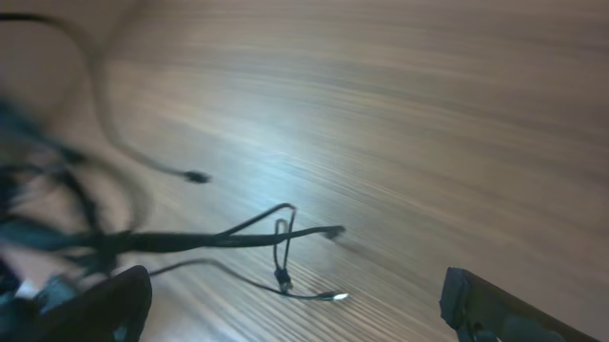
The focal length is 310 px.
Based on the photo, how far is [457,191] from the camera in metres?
0.380

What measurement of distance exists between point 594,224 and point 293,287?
1.125 ft

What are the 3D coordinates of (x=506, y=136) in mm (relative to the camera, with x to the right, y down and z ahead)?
(258, -43, 385)

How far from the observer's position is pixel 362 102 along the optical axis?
1.579ft

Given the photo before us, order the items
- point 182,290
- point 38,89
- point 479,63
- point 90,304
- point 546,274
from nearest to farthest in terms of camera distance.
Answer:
1. point 90,304
2. point 546,274
3. point 479,63
4. point 182,290
5. point 38,89

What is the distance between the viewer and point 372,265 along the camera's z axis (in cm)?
38.3

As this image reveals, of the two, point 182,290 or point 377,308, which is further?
point 182,290

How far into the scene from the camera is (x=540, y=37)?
41.8cm

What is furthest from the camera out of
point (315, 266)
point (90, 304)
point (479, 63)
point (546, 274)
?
point (479, 63)

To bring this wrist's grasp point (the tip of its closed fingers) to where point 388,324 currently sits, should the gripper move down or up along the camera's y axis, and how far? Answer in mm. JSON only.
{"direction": "down", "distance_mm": 142}

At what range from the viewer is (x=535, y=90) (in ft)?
1.290

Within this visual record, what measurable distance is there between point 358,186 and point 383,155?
0.057 metres

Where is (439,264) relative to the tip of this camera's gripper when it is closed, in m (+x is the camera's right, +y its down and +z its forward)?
(0.160, 0.075, 0.262)

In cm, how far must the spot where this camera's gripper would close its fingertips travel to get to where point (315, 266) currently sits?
32.8

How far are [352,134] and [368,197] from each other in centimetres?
10.3

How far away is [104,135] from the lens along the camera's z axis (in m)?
0.697

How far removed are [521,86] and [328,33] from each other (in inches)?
12.71

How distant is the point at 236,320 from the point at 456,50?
501 millimetres

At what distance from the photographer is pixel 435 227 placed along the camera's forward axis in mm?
374

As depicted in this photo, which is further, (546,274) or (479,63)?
(479,63)

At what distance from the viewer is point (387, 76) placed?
483 mm

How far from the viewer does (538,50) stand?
1.351ft

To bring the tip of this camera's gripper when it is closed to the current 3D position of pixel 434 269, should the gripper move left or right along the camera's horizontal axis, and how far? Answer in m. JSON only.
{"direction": "right", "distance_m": 0.155}

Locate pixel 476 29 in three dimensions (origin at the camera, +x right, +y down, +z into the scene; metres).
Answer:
(0.262, -0.211, 0.458)

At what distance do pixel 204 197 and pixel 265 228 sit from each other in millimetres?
136

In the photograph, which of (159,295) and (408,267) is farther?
(159,295)

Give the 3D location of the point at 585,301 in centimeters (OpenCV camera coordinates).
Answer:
(27.7, 12.8, 29.9)
